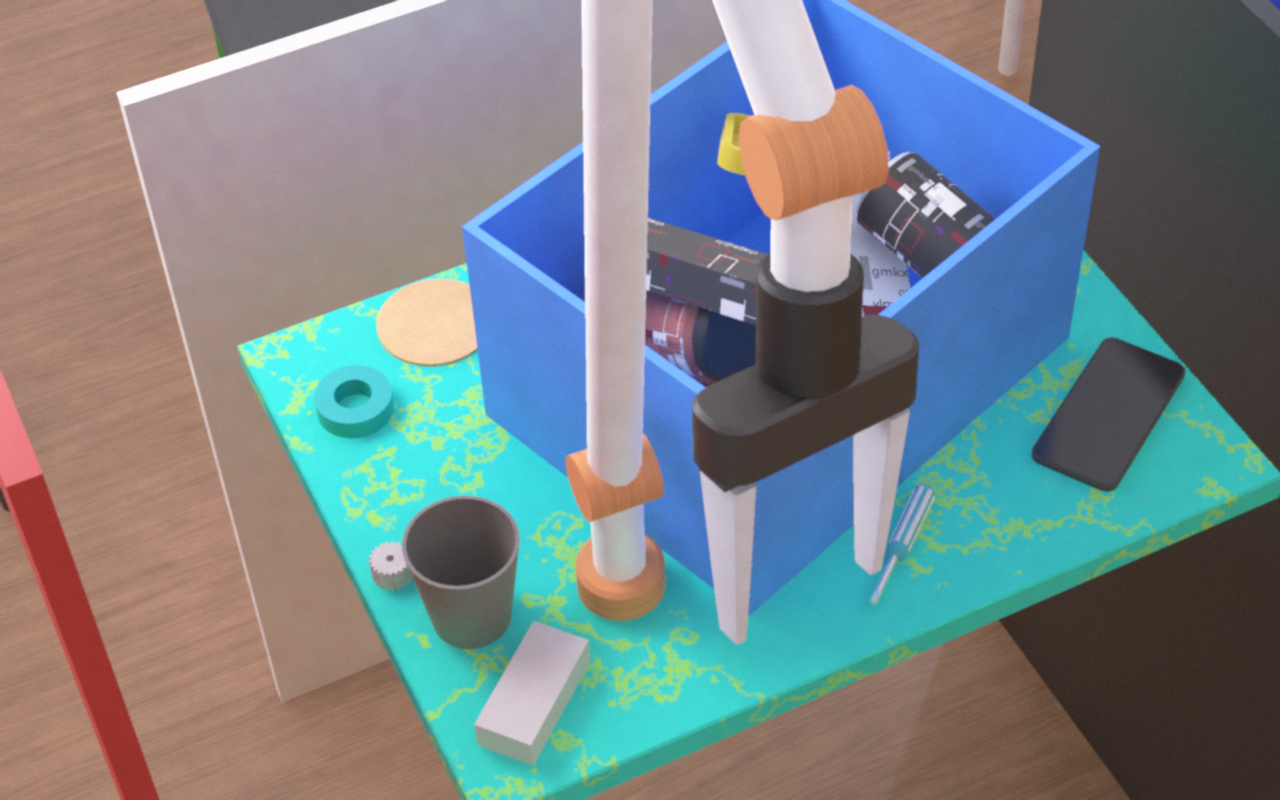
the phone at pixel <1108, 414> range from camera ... 1.88 metres
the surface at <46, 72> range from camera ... 3.52 metres
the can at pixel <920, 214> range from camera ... 1.82 metres
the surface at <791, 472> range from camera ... 1.69 metres
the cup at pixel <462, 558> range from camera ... 1.77 metres
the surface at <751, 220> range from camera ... 2.05 metres
